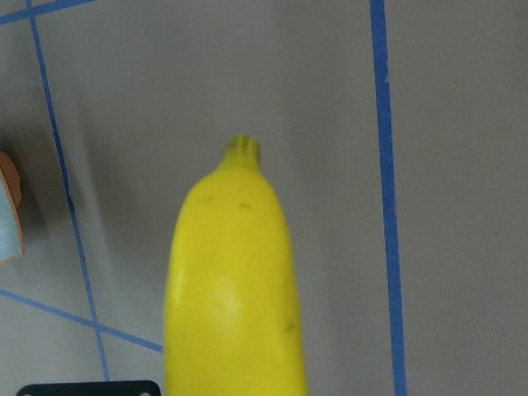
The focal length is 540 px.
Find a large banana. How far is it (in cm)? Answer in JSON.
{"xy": [237, 395], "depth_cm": 13.1}
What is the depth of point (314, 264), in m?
0.455
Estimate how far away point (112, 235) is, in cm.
62.7
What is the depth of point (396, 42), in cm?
36.3
